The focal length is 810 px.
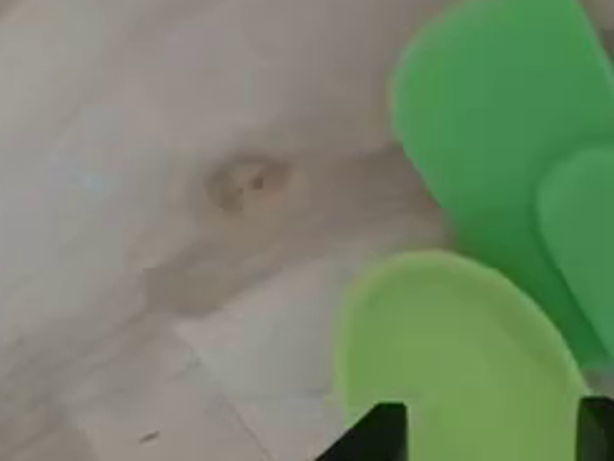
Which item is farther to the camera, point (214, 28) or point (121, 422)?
point (121, 422)

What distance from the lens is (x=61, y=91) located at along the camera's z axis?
0.493 feet

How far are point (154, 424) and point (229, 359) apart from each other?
0.029m

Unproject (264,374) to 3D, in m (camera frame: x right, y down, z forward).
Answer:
(-0.008, 0.029, 0.164)

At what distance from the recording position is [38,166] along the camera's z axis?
160 millimetres

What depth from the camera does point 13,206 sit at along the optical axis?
16.6cm

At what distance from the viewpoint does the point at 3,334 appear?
184 mm

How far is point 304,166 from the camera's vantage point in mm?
140

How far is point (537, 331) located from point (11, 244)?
106 mm

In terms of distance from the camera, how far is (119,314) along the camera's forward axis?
0.170 meters

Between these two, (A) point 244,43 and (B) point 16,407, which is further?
(B) point 16,407

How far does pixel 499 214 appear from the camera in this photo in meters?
0.126

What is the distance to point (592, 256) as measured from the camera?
0.120m

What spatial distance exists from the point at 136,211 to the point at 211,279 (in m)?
0.019

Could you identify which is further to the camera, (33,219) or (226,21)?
(33,219)

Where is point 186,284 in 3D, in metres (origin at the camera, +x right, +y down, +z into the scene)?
(-0.023, 0.011, 0.160)

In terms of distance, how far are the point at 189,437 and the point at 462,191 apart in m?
0.089
